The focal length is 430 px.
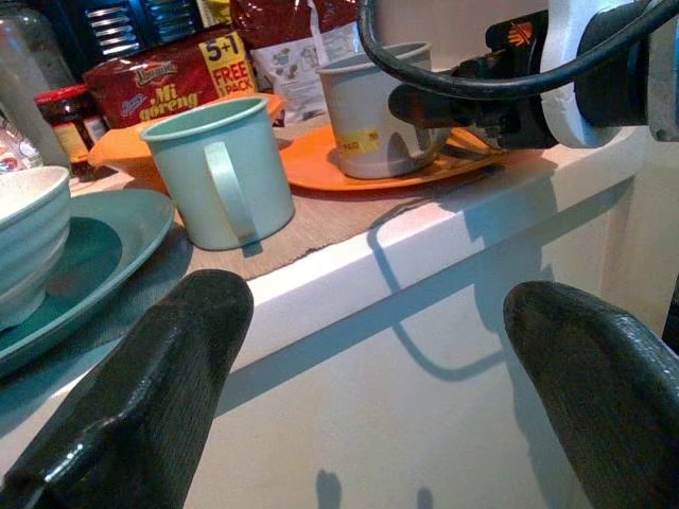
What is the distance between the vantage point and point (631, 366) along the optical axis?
6.2 cm

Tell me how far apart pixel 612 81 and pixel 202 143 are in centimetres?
19.6

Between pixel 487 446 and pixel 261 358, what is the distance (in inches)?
12.06

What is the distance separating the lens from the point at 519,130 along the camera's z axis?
0.195 m

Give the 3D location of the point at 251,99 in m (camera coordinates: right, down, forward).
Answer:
(-0.061, -0.105, 0.289)

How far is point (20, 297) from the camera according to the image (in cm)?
22.5

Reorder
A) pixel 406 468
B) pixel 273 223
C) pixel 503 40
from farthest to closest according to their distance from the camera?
pixel 406 468 > pixel 273 223 > pixel 503 40

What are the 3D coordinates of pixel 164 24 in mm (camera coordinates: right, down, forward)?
(-260, -337, 626)

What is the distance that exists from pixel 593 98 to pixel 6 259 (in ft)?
0.876

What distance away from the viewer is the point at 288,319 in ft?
0.779

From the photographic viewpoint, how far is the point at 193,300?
79mm

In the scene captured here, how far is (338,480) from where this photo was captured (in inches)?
13.97

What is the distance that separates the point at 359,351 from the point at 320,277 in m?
0.084

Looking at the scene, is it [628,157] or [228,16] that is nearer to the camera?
[628,157]

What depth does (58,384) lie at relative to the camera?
0.202 meters

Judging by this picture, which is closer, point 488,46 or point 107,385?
point 107,385

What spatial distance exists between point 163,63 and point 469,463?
0.547 m

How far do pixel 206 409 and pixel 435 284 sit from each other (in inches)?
9.50

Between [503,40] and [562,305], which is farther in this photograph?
[503,40]

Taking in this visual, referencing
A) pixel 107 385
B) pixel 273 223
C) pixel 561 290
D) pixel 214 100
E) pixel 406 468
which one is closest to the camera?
pixel 107 385

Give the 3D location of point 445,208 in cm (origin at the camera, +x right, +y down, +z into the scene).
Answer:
(6.4, -3.0, 27.2)

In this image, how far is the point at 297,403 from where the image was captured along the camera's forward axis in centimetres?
29.3

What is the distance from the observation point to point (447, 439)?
1.309ft
